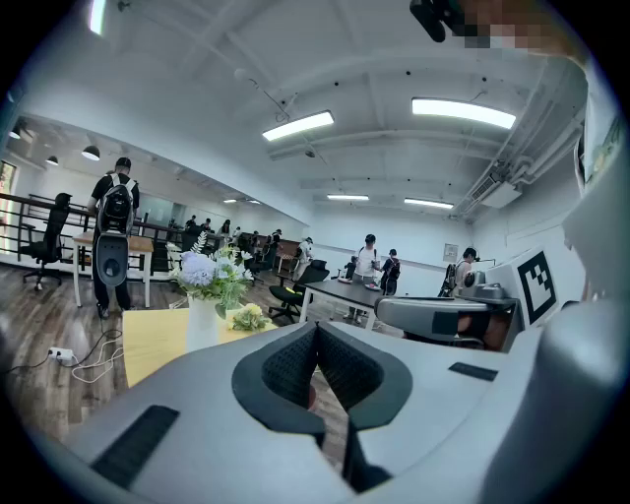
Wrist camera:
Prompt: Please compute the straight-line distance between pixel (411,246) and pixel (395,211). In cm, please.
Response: around 149 cm

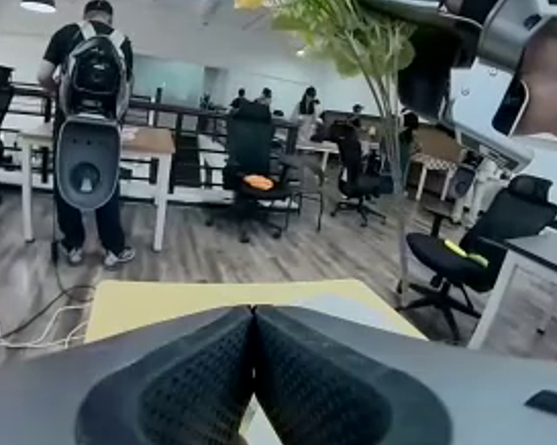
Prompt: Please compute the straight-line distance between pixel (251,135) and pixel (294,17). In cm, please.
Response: around 278 cm

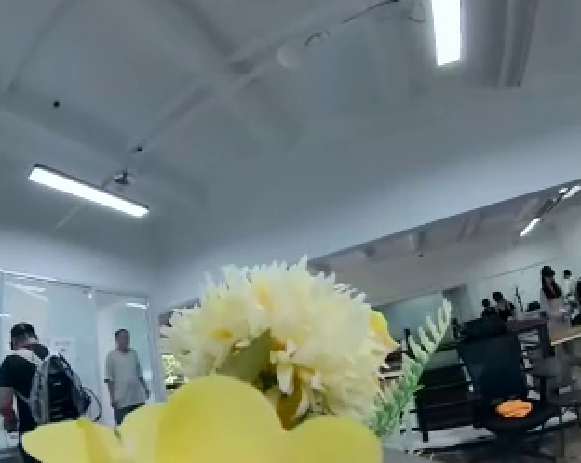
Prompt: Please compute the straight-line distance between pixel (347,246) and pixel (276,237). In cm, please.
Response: around 94 cm

